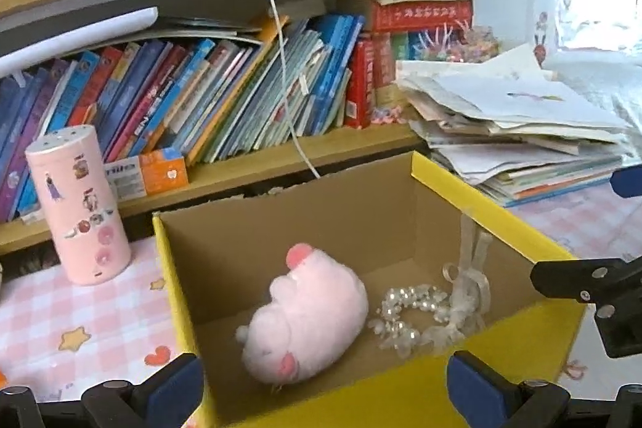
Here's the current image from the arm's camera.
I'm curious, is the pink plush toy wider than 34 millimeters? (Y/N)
Y.
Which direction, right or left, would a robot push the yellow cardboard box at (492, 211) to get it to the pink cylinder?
Left.
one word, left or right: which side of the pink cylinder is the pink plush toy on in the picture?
Right.
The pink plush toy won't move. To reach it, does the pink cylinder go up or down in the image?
Down.
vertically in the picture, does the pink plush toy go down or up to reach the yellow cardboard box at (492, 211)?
Up.
